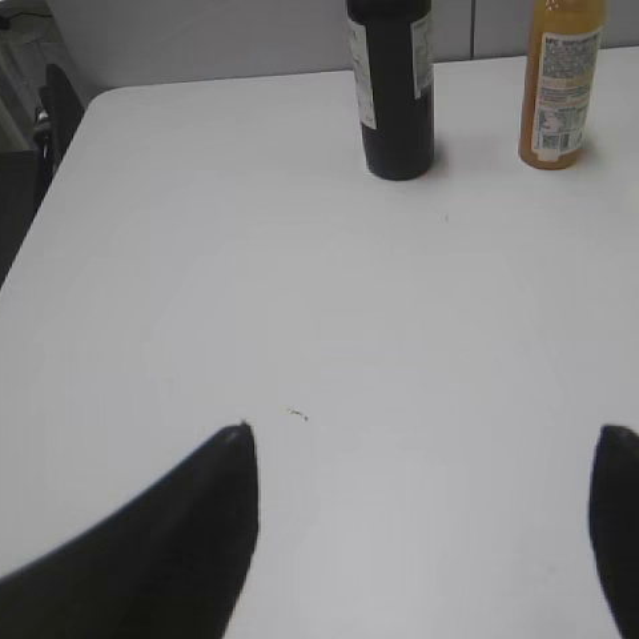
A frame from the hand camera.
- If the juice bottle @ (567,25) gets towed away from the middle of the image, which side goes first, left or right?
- right
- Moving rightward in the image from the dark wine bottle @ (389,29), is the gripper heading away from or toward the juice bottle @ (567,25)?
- toward
